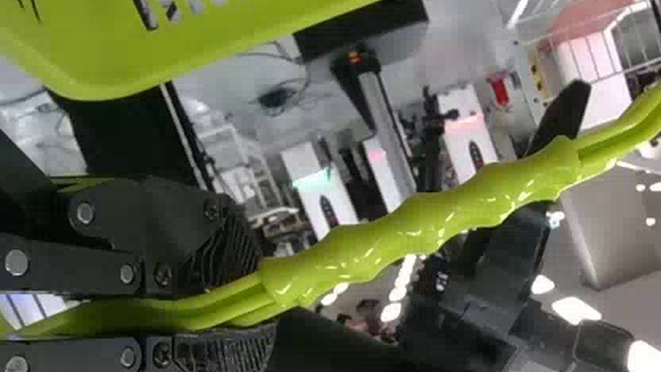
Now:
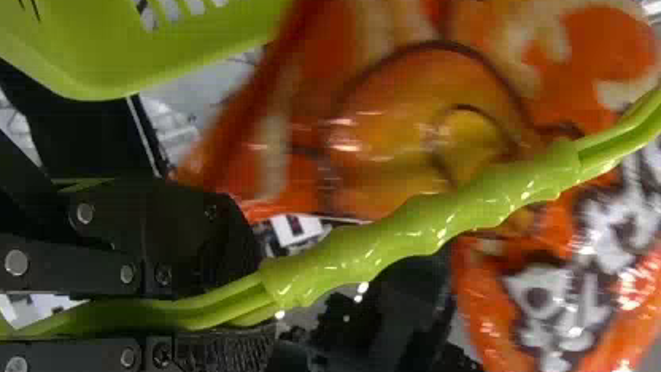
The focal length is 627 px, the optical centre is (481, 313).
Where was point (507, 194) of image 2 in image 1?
moved
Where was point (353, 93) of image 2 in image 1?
moved
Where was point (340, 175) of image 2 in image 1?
moved
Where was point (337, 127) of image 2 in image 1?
moved
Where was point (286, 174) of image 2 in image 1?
moved
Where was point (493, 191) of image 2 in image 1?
moved
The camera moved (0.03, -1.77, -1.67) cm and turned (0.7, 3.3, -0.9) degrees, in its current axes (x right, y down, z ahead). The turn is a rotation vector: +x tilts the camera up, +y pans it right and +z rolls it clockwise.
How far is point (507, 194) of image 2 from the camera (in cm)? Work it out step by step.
In image 1: it moved, so can't triangulate
Estimated depth ~ 15.0 cm
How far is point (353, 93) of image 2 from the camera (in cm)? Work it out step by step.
In image 1: it moved, so can't triangulate
Estimated depth ~ 18.9 cm
